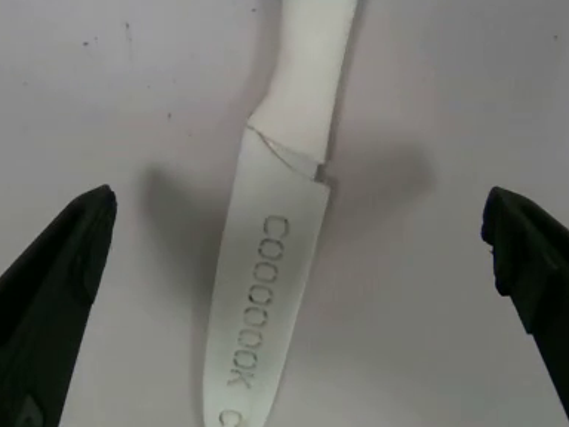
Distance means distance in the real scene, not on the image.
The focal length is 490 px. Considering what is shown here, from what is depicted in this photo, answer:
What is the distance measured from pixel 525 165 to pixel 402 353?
0.068 metres

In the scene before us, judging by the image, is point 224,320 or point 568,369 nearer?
point 568,369

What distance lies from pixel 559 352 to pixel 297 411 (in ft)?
0.307

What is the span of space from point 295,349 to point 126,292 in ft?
0.185

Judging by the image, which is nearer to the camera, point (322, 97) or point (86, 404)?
point (322, 97)

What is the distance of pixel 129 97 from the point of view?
13.3 cm

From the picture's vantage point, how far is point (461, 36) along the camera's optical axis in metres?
0.127

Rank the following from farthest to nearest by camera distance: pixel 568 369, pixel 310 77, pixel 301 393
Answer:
pixel 301 393, pixel 310 77, pixel 568 369

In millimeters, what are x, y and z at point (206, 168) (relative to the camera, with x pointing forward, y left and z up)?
(139, 22, 13)

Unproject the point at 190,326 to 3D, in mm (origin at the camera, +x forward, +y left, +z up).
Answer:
(156, 31, -37)

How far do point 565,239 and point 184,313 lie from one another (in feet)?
0.353

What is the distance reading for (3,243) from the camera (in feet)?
0.479

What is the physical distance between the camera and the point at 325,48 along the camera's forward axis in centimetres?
12.2

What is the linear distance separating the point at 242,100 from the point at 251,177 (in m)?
0.021

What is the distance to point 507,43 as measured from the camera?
0.128 metres

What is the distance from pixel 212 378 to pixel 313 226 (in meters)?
0.060

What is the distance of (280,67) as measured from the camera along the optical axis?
0.413 feet

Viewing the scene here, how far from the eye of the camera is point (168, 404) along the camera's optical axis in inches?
6.50

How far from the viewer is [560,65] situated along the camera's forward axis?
12.9cm

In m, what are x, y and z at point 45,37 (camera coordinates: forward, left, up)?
(0.128, 0.064, 0.047)

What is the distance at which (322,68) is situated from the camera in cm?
12.4

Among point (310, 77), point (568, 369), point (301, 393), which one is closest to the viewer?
point (568, 369)
